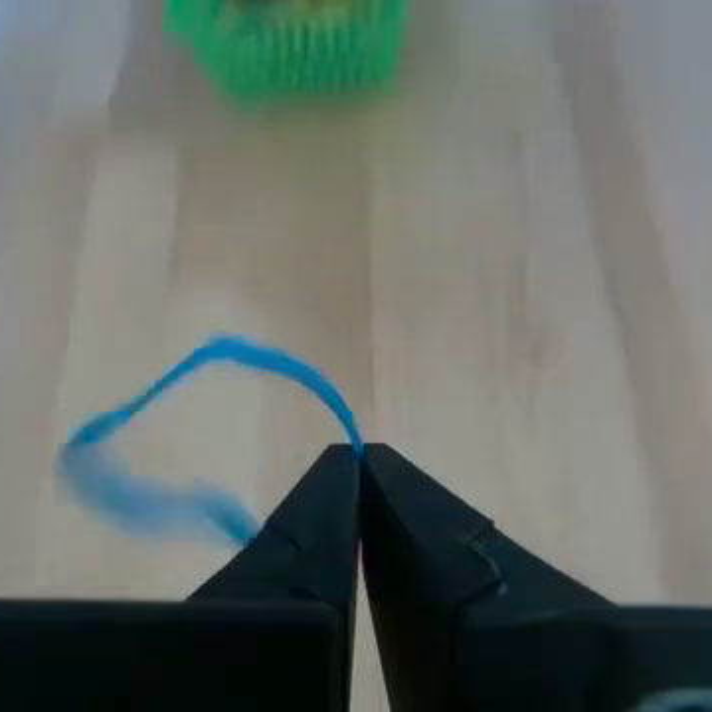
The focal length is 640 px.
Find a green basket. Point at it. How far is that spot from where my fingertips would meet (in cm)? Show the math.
Where the fingertips would meet: at (354, 474), depth ≈ 11.0 cm
Green basket: at (273, 52), depth ≈ 29.5 cm
Forward = object depth - fingertip depth = 29.5 - 11.0 = 18.5 cm
Right of the fingertips ≈ -2.0 cm
Down from the fingertips ≈ -16.2 cm
Total distance = √(forward² + right² + down²) = √(18.5² + (-2.0)² + (-16.2)²) = 24.7 cm
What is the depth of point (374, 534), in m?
0.087
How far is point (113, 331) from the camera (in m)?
0.295
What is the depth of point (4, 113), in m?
0.372
